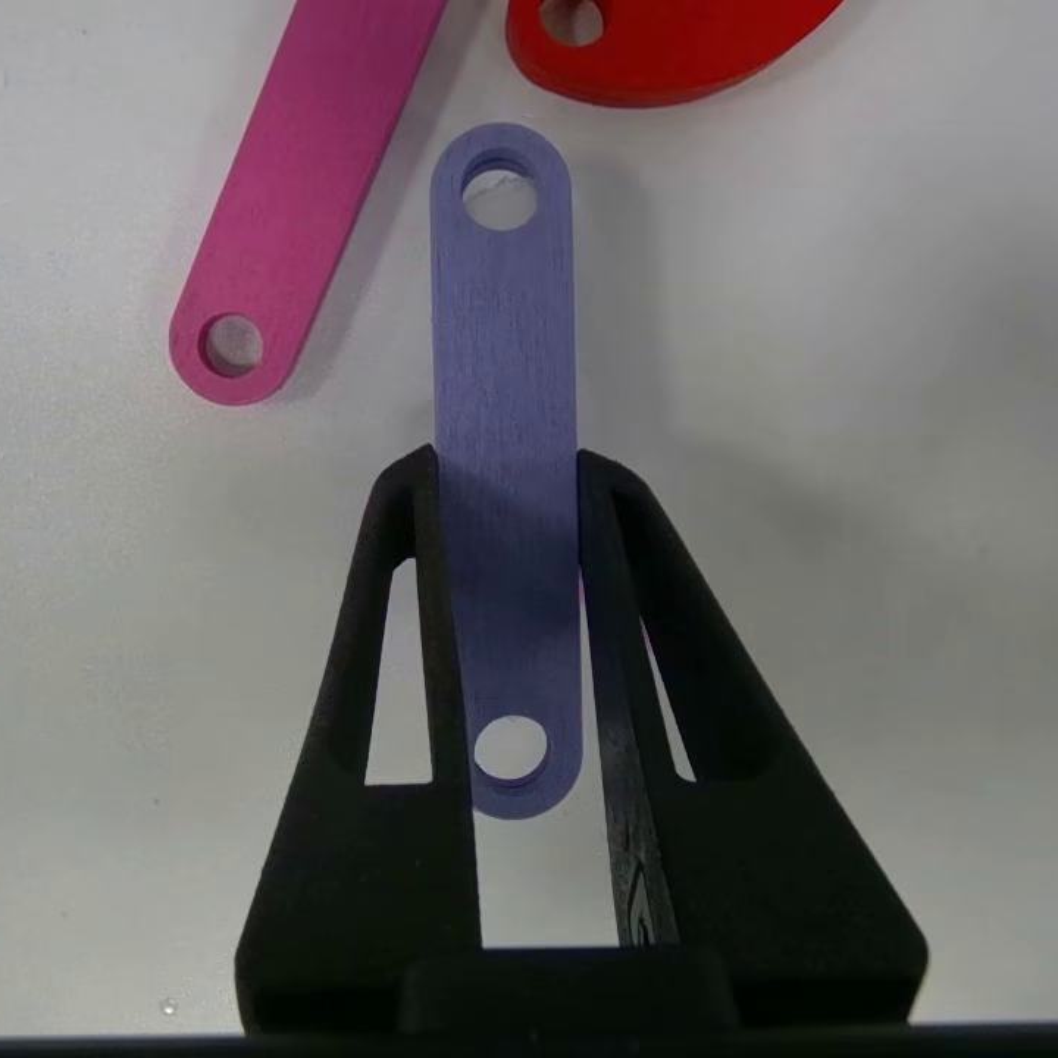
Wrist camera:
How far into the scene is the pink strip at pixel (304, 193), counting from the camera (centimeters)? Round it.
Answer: 13 centimeters
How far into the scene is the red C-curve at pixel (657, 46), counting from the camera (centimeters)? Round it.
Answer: 13 centimeters
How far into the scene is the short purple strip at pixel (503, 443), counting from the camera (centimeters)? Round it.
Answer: 12 centimeters
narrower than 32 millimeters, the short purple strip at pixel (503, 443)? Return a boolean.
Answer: true
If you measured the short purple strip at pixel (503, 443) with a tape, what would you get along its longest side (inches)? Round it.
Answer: 3 inches
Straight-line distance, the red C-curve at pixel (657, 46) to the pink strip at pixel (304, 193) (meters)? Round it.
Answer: 0.05 meters
